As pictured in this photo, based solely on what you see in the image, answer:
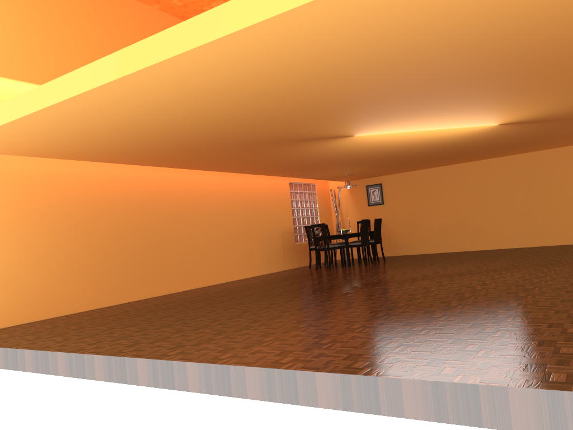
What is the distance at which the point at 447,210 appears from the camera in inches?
388

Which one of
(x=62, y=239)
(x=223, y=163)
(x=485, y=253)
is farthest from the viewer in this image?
(x=485, y=253)

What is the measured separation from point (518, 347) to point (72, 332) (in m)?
3.57

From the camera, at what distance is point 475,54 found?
329 cm

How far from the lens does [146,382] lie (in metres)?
2.97

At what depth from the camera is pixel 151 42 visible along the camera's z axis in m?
2.89

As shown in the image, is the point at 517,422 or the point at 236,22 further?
the point at 236,22

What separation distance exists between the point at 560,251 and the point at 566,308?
4854 millimetres

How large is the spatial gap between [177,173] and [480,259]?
473cm

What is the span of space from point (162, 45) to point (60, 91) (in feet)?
3.30

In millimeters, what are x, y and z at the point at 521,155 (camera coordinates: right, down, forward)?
(4308, -1094, 9106)

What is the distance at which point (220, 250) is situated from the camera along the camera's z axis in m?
7.98

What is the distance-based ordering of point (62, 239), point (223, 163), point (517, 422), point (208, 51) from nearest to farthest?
point (517, 422)
point (208, 51)
point (62, 239)
point (223, 163)

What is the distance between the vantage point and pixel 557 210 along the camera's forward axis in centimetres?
880

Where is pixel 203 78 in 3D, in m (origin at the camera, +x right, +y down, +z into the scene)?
(-0.54, -0.88, 3.22)

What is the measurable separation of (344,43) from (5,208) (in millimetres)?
4164

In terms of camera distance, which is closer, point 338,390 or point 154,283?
point 338,390

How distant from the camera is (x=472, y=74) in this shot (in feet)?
12.3

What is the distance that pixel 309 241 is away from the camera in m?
9.27

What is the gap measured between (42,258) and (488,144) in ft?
20.5

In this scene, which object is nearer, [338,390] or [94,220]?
[338,390]

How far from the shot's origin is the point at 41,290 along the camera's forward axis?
215 inches

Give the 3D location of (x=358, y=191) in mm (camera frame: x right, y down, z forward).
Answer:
(1581, -511, 10913)
